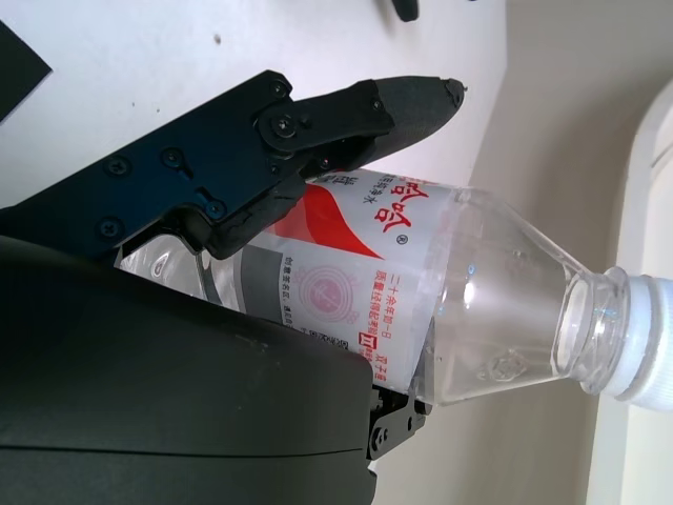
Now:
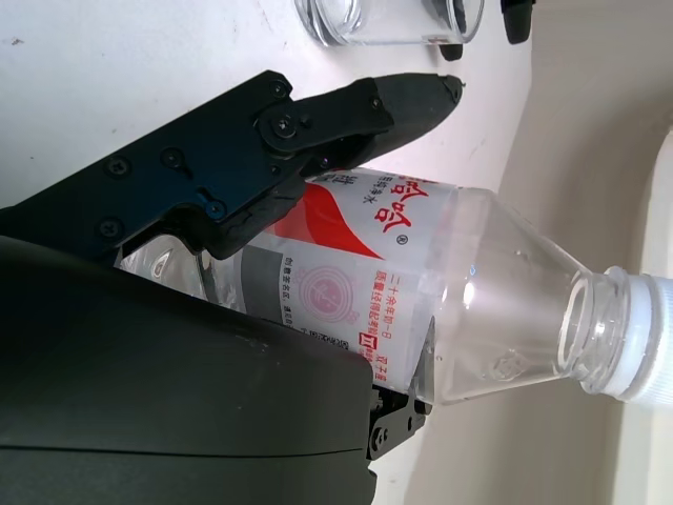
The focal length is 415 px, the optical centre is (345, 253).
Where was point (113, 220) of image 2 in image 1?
on the gripper
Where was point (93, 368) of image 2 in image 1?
on the gripper
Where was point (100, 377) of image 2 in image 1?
on the gripper
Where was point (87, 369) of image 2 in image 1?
on the gripper
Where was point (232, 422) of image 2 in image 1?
on the gripper
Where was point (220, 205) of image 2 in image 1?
on the gripper
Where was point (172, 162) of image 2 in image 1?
on the gripper
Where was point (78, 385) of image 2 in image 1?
on the gripper
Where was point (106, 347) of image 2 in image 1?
on the gripper
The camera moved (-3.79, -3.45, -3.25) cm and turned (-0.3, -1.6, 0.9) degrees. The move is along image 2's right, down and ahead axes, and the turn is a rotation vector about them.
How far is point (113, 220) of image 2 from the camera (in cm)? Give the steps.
In image 1: it moves with the camera, so can't triangulate
Estimated depth: about 6.6 cm
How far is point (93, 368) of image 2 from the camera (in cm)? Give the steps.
In image 1: it moves with the camera, so can't triangulate
Estimated depth: about 5.0 cm
